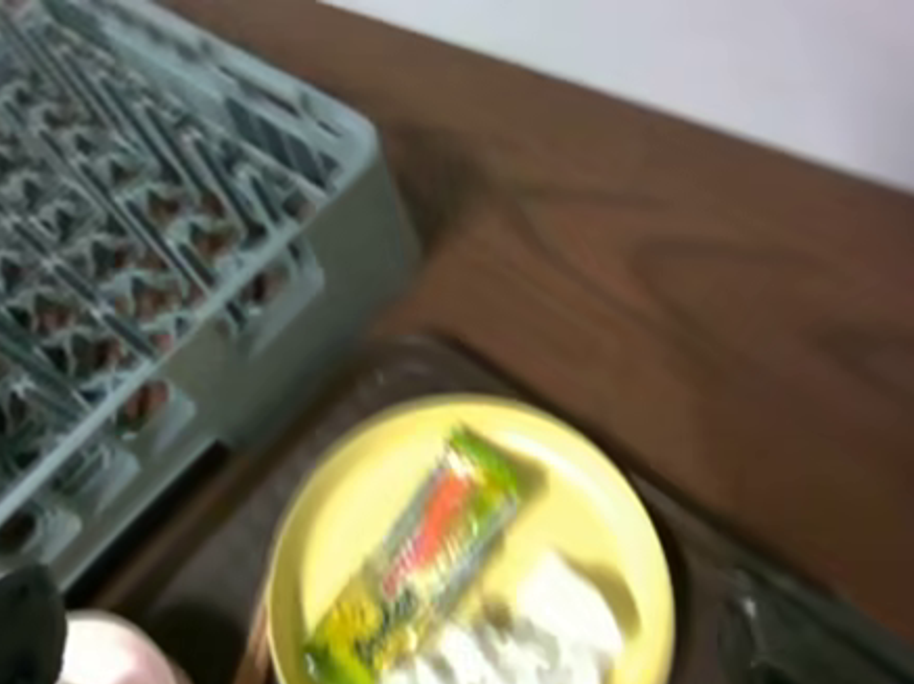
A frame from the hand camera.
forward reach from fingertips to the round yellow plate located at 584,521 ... 19.2 cm.
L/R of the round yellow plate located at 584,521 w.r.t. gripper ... Right.
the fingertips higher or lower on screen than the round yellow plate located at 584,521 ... Lower.
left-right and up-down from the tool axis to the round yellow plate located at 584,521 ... 9.7 cm to the right, 12.6 cm down.
